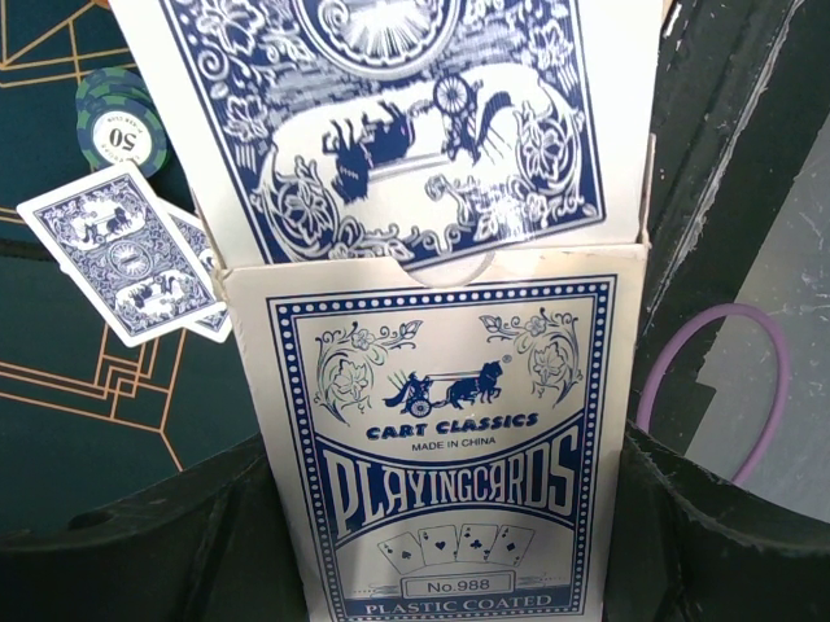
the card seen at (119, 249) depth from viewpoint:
28.6 cm
